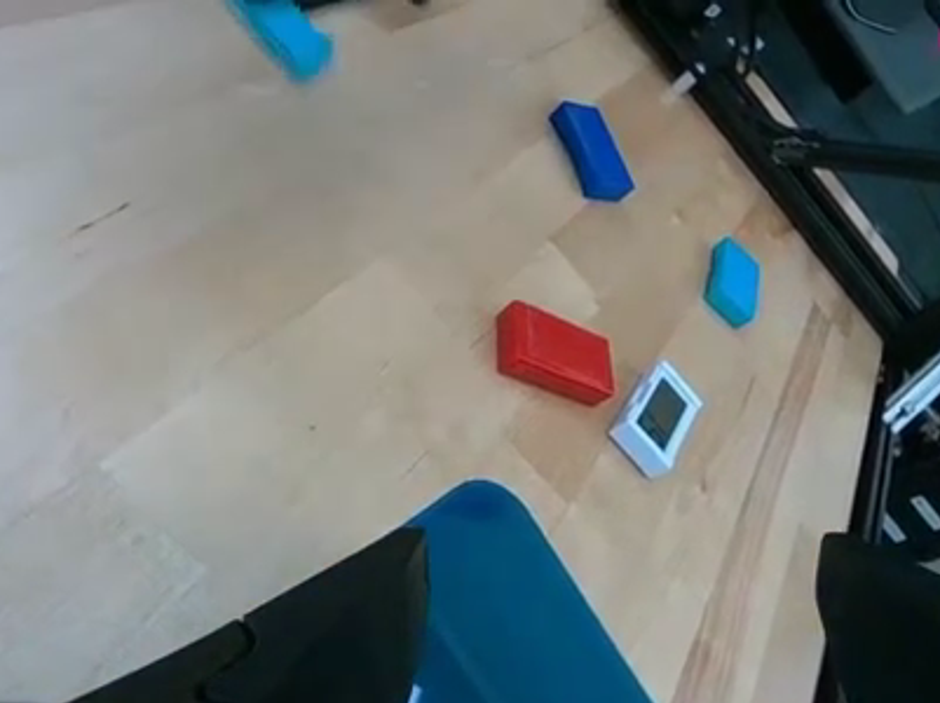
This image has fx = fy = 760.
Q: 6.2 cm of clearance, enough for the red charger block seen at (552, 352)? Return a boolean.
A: true
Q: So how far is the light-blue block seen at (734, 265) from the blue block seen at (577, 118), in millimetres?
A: 154 mm
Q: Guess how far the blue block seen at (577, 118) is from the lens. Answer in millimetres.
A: 476 mm
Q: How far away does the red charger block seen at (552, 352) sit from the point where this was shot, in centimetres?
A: 36.8 cm
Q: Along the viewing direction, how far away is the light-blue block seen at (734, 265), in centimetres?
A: 54.2 cm
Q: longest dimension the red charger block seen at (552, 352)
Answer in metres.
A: 0.064 m
